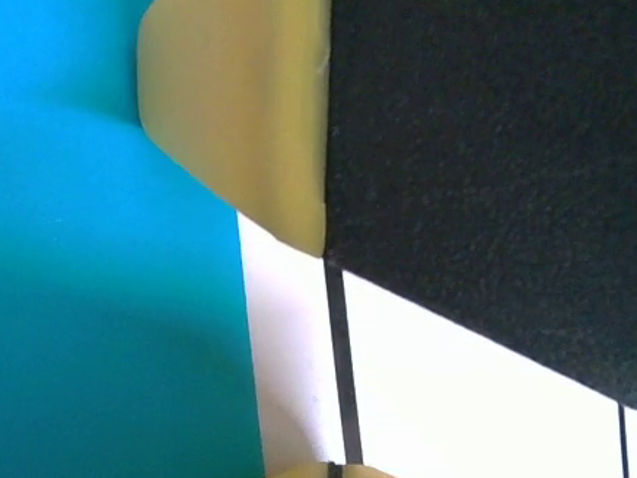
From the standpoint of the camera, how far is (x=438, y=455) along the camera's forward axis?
4.39 inches

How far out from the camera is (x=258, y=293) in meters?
0.089

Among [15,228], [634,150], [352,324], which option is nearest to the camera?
[634,150]

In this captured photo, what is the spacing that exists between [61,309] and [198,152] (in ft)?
0.088

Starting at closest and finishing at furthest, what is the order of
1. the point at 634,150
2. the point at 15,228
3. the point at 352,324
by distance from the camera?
the point at 634,150 → the point at 15,228 → the point at 352,324

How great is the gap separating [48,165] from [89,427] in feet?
0.109

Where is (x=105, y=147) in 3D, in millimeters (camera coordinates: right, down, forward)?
(-28, -12, 76)

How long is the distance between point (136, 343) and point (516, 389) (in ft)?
0.294

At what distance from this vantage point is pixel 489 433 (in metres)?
0.122

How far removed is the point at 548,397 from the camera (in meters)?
0.137

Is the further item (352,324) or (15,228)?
(352,324)

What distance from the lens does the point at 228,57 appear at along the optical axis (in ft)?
0.190

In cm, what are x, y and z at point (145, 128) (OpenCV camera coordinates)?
(-2.3, -1.4, 7.7)

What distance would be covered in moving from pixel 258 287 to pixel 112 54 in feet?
0.125

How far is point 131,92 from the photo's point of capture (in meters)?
0.079

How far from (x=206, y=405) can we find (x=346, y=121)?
5.0cm

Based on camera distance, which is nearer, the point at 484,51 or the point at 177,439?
the point at 484,51

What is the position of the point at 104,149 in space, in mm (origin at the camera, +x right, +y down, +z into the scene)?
(-28, -12, 76)

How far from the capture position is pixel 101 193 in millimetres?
76

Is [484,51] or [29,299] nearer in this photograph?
[484,51]

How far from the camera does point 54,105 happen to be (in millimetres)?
73

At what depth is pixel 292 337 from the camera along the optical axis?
0.303 ft
